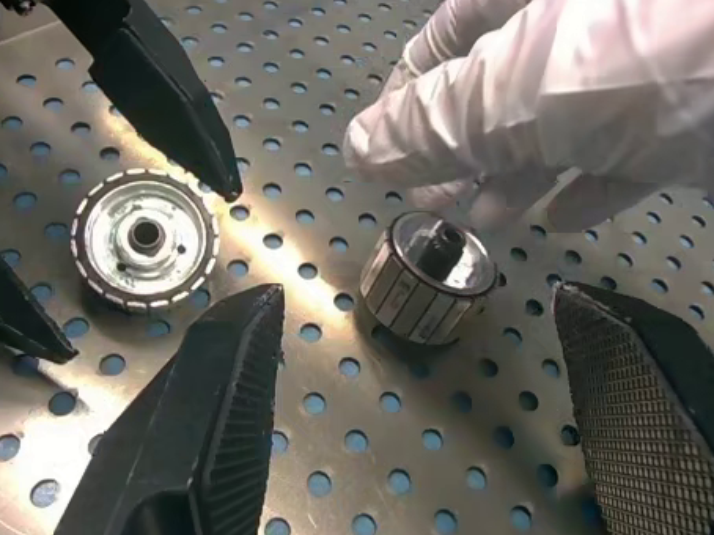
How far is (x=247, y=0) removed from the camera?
28.5 centimetres

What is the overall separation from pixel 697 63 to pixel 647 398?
57mm

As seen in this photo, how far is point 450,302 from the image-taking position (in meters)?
0.18

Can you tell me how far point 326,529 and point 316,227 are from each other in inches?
3.87

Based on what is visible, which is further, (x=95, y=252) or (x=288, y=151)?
(x=288, y=151)

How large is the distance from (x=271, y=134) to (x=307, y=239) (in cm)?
5.2

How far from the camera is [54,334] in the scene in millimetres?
146

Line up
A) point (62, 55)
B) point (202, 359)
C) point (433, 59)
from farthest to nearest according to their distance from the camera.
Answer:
point (62, 55)
point (433, 59)
point (202, 359)

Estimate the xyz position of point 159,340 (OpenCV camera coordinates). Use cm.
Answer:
(-5.8, 2.1, 18.5)

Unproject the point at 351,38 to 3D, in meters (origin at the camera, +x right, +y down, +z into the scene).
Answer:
(-0.003, -0.108, 0.289)

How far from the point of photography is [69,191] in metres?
0.20

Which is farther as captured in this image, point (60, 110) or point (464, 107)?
point (60, 110)

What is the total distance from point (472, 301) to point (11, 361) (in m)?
0.13

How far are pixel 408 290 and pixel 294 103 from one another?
0.372 ft

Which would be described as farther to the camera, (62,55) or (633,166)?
(62,55)

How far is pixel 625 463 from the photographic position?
81 millimetres

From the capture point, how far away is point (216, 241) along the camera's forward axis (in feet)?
0.60

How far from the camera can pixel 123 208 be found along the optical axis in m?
0.17

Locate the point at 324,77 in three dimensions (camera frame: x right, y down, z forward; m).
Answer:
(-0.014, -0.084, 0.272)

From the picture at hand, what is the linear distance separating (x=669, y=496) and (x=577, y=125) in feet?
0.23

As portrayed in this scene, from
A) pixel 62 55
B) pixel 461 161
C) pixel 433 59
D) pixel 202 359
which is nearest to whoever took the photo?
pixel 202 359

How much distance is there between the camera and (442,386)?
200mm

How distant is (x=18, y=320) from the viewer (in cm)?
13.8
